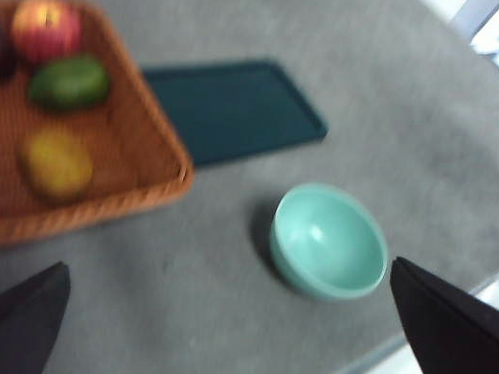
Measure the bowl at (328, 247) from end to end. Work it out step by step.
Physical span ≈ 12.1 cm
Opposite edges: (270, 241), (385, 241)
Span in pixels = 385 - 270 = 115 px
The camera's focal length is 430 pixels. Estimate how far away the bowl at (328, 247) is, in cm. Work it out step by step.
Depth = focal length * physical span / span in pixels = 430 * 12.1 / 115 = 45.2 cm
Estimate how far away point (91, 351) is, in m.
0.340
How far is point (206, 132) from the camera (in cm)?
52.7
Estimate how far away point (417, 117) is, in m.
0.723
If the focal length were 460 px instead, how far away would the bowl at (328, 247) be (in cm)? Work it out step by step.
Depth = focal length * physical span / span in pixels = 460 * 12.1 / 115 = 48.4 cm
